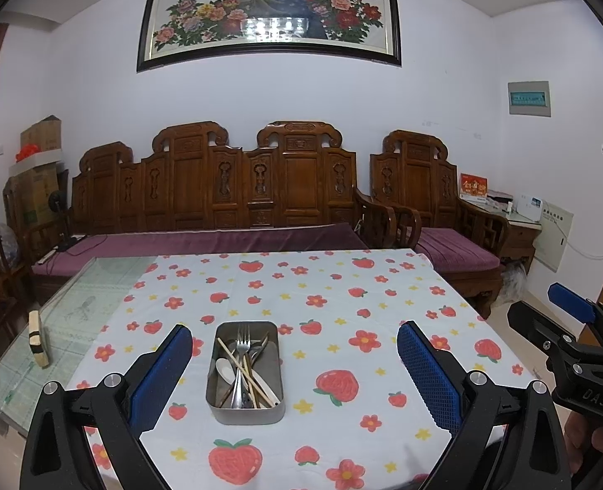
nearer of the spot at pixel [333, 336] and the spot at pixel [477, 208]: The spot at pixel [333, 336].
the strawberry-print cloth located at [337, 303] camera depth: 0.66 m.
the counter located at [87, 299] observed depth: 0.59 m.
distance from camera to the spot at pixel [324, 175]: 1.54 m.
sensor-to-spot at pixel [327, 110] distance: 1.46 m.
